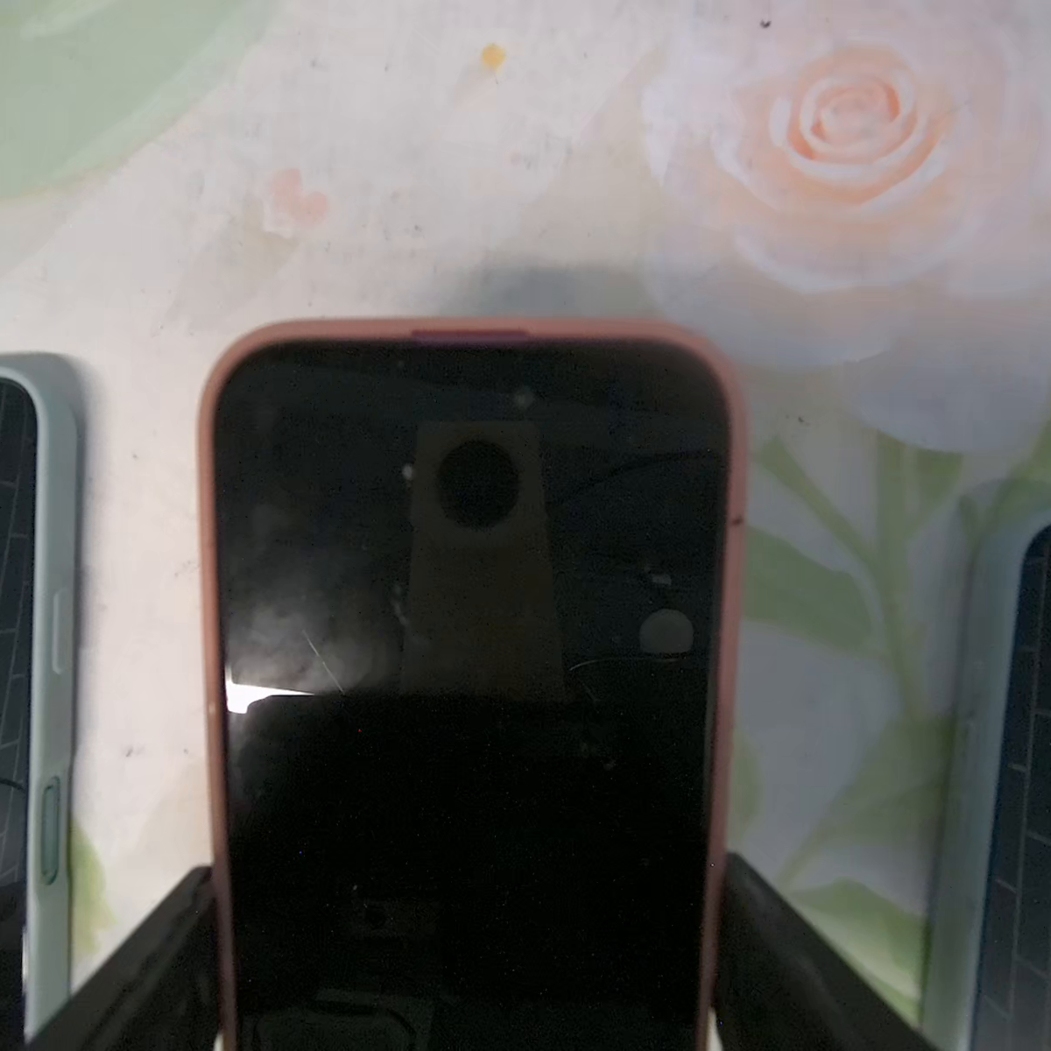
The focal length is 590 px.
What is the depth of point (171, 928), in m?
0.08
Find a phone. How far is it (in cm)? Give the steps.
Position in the image: (483, 819)
Edge pixels: (207, 685), (730, 685)
Size in pixels = 730 − 207 = 523 px
True size ≈ 7.1 cm
Distance from the camera = focal length × true size / size in pixels = 590 × 7.1 / 523 = 8.0 cm
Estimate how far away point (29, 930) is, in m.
0.13
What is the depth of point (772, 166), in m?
0.14
